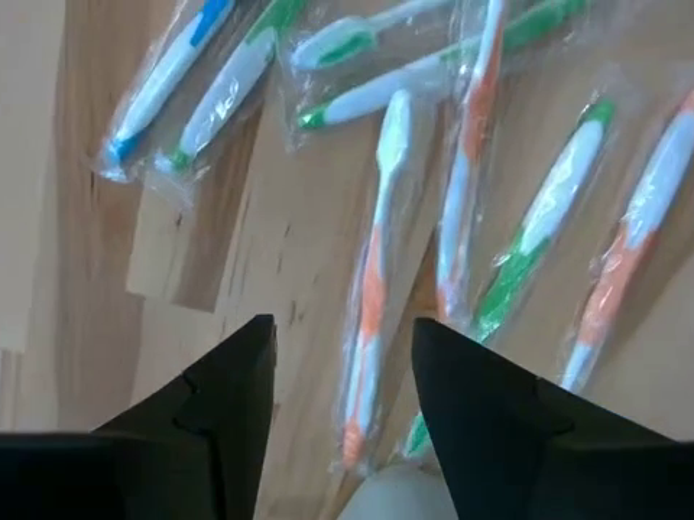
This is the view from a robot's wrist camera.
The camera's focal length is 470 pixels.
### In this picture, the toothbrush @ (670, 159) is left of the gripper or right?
right

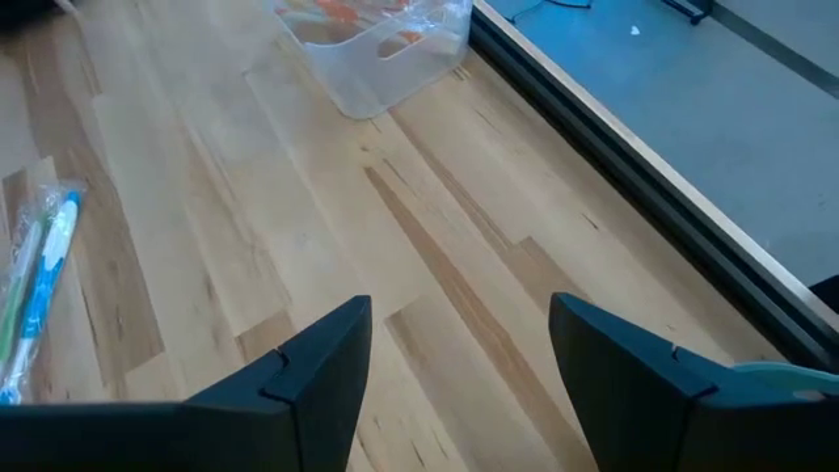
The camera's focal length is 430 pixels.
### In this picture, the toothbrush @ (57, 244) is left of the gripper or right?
left

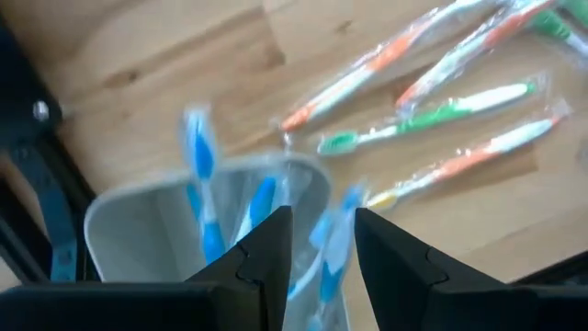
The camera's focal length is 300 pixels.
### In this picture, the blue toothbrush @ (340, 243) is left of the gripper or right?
right

